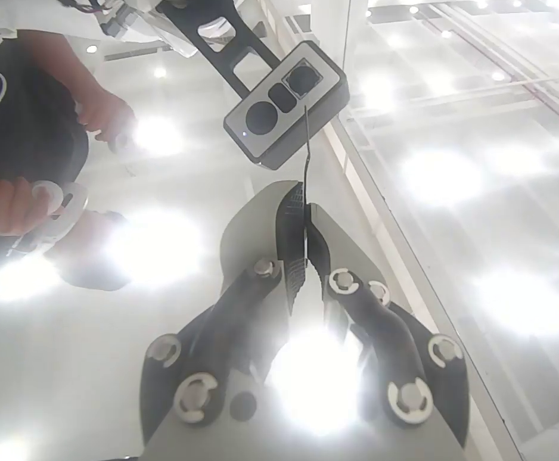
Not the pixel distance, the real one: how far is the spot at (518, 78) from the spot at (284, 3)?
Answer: 5.1 meters
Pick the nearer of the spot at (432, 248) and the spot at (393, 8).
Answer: the spot at (432, 248)
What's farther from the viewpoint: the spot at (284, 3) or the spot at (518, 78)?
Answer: the spot at (284, 3)
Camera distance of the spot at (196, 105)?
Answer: 5.3 meters
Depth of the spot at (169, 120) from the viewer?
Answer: 5.2 meters
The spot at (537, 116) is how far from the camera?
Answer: 4.0 meters
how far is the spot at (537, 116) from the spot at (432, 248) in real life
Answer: 2.9 meters
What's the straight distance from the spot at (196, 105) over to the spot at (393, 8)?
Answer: 5.1 meters
